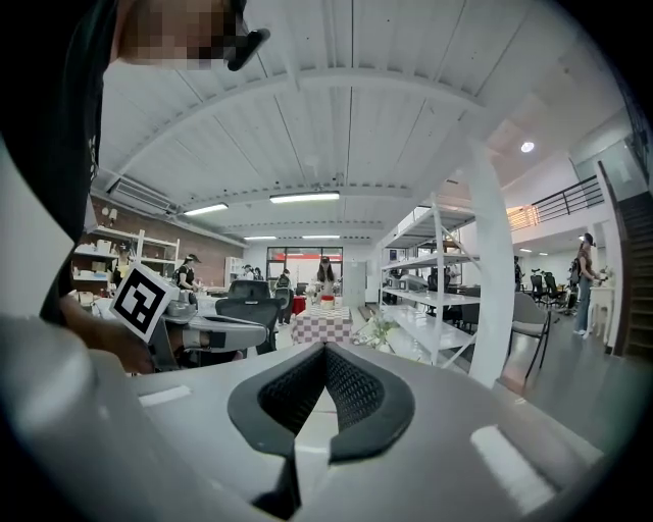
**Question:** distance point (372,271) and point (382,206)
Use m. Leave out the unit.
**Answer:** 2.92

**Question:** What's the 3D distance point (217,148) to point (317,148) (m)? Leave out the unit.
**Answer:** 1.39

**Question:** Which is nearer to us in this shot, point (382,206) or point (379,125)?
**Answer:** point (379,125)

**Question:** How much distance separates the camera from point (446,150) (m)? Leave out the unit.
**Answer:** 1.38

**Question:** What's the depth of point (217,148) in this frame (m)? Leave out the unit.
**Answer:** 1.54

**Question:** How much distance separates the camera from point (317,148) (m)? Leave out the unit.
**Answer:** 1.76

**Question:** Estimate how far point (446,150) lies from point (432,232) in the physical scene. Use m. Leave out the unit.
**Answer:** 1.12

**Question:** Am I right that point (432,232) is closer to the camera than point (372,271), or not? Reply YES or NO.
**Answer:** YES

